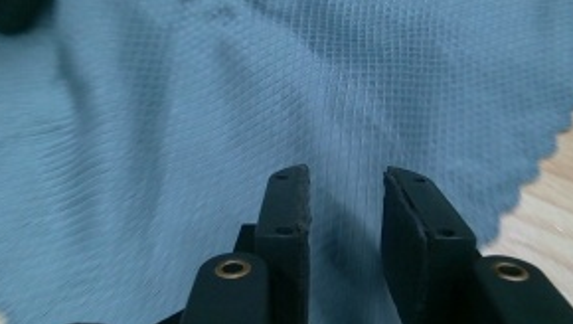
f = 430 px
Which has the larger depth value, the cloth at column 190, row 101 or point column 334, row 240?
The cloth at column 190, row 101.

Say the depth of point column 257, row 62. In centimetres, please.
I'd estimate 14 cm.

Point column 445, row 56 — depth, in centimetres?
Estimated at 14 cm.

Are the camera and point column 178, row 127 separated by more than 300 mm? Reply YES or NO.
NO

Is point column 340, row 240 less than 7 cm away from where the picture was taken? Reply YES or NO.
NO

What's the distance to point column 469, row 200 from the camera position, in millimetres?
115 mm.

